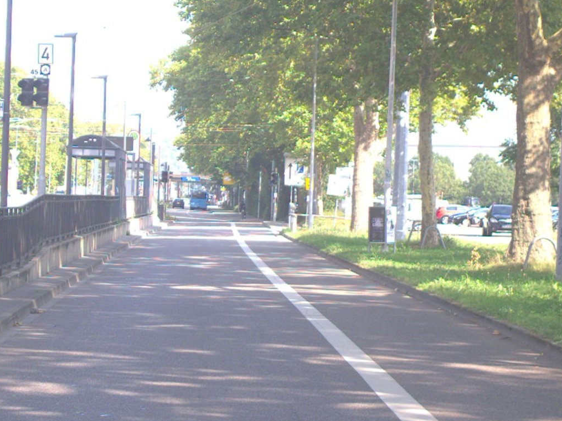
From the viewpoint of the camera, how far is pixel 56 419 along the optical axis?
41.6 feet

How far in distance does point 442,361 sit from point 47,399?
4816 mm

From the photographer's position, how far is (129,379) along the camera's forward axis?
604 inches

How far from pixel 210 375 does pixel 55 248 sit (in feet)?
57.5

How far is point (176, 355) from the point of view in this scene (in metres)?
17.7

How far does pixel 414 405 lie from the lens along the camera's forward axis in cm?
1378

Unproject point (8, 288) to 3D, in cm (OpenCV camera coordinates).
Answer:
(-348, 99, 2412)

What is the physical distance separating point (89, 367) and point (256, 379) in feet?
5.52

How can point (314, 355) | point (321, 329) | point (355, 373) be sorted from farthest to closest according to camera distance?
point (321, 329) > point (314, 355) > point (355, 373)

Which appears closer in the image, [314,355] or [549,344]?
[314,355]

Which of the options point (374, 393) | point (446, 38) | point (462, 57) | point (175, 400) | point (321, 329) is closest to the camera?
point (175, 400)

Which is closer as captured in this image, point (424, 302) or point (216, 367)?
point (216, 367)

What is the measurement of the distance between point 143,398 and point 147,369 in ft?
6.90

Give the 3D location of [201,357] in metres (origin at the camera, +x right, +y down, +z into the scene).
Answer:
(-0.73, 1.35, 17.49)

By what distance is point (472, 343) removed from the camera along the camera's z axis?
63.9 feet

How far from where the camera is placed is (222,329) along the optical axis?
2096 cm

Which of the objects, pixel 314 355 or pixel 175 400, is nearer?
pixel 175 400

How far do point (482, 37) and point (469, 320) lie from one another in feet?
93.4

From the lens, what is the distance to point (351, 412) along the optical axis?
13404mm

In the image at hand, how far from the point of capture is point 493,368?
54.7ft

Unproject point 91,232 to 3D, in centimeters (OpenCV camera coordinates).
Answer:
(-424, 50, 4242)

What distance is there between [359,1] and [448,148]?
634cm

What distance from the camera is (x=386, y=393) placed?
48.0ft
